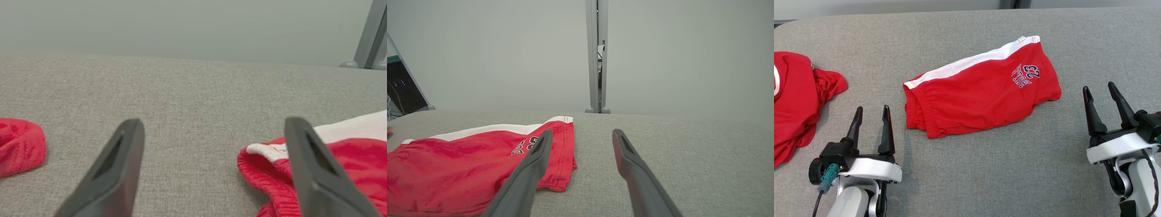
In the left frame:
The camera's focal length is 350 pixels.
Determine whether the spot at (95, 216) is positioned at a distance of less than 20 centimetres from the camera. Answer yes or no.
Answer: Yes.
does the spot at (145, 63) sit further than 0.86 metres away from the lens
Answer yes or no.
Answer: No.
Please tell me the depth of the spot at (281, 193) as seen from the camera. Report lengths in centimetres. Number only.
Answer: 18.5
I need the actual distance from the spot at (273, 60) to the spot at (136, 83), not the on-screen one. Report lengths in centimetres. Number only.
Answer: 41.4
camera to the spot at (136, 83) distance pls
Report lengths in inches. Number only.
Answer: 13.1
